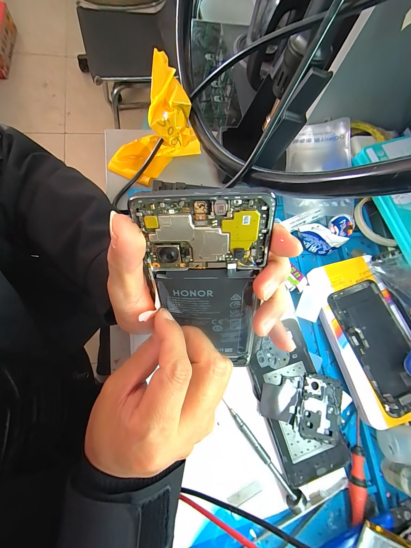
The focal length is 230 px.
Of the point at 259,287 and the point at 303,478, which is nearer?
the point at 259,287

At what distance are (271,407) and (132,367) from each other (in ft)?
0.582

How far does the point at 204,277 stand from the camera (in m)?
0.144

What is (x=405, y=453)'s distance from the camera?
235 millimetres

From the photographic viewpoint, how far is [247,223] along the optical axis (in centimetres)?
12.1

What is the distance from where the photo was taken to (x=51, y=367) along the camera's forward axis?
1.117 feet

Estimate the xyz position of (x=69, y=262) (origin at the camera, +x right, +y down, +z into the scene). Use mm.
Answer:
(-133, -11, 222)

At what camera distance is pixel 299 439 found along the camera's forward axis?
249 mm

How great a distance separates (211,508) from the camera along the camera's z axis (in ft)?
0.747

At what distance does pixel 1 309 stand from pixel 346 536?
0.377m

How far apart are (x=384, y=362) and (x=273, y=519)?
20.3 cm

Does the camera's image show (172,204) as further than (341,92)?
No

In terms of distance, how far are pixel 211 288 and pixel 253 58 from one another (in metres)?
0.460

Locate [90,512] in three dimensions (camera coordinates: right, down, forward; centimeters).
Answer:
(-7.5, 15.7, 15.0)

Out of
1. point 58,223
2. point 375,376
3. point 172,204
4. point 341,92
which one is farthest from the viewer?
point 341,92

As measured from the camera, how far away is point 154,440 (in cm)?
12.5

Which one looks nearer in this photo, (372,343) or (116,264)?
(116,264)

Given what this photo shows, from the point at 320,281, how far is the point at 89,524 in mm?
306

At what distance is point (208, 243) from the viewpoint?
0.129m

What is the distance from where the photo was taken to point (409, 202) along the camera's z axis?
31.2 cm

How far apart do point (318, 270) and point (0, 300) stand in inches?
13.27

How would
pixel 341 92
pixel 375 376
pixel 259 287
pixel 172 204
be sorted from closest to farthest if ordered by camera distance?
pixel 172 204 < pixel 259 287 < pixel 375 376 < pixel 341 92

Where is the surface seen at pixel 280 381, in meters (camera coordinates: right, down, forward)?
(0.086, 0.123, 0.263)
